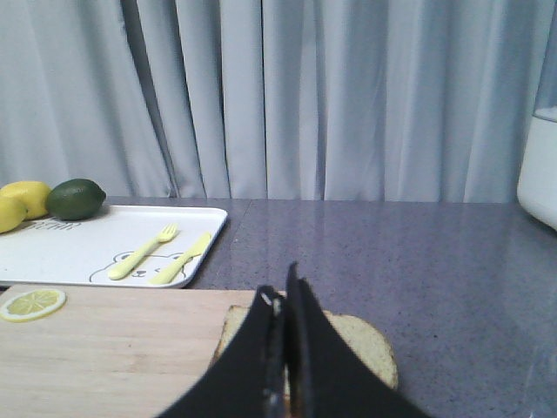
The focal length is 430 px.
**Question:** Tell me whether the bread at column 362, row 337 is left or right of the end effector.
**Answer:** Right.

**Question:** Tell me whether the cutting board at column 120, row 352 is left or right of the end effector.
**Answer:** Left.

**Question:** How far forward must the end effector still travel before its fingertips draw level with the cutting board at column 120, row 352?
**Answer:** 7.9 inches.

**Question:** how far away is the bread at column 362, row 337 from the camera in this shot
**Answer:** 14.0 inches.

